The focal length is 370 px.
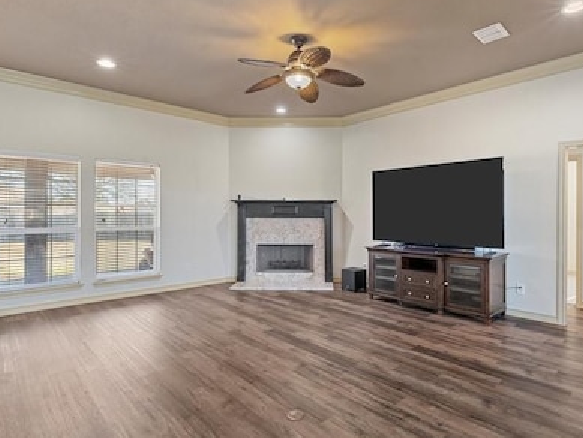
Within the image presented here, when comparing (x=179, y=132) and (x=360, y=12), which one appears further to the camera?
(x=179, y=132)

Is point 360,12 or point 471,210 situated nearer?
point 360,12

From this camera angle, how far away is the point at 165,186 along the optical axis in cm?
610

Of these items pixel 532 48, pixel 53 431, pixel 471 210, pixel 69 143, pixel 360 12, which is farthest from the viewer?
pixel 69 143

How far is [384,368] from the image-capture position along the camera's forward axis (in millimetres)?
3003

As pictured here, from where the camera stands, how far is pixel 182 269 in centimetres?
628

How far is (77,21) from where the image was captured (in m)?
3.42

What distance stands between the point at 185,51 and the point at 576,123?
14.0ft

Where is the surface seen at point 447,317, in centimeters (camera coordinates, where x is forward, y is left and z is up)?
(440, -191, -118)

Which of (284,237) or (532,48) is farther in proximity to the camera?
(284,237)

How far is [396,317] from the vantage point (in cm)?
444

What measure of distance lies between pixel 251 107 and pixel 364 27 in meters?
2.95

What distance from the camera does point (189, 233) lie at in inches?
250

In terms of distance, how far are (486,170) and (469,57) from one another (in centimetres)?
131

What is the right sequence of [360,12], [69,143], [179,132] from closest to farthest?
[360,12] → [69,143] → [179,132]

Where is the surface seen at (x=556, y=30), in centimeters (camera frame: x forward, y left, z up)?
(323, -248, 175)

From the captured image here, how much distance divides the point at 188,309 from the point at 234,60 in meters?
3.11

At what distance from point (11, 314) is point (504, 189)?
6.23 metres

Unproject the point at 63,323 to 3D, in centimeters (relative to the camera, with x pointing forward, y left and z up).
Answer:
(446, 256, -117)

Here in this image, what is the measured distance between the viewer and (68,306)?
518 centimetres

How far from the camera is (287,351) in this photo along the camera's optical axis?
3.42 meters

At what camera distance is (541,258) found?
4098mm

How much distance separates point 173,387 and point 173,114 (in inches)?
178
